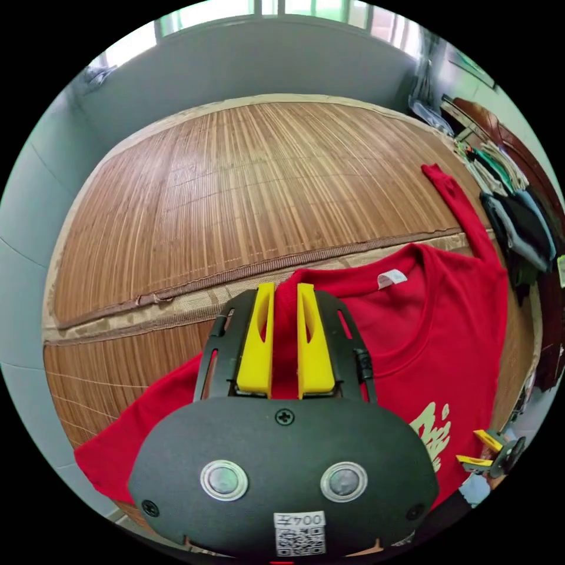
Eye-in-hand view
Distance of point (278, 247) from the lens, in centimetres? 19 centimetres
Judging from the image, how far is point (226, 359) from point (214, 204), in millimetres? 213 millimetres
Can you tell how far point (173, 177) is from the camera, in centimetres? 22 centimetres
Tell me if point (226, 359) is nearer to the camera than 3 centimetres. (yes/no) no
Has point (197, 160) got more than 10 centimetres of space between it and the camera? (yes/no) yes
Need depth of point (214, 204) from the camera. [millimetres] 203 millimetres
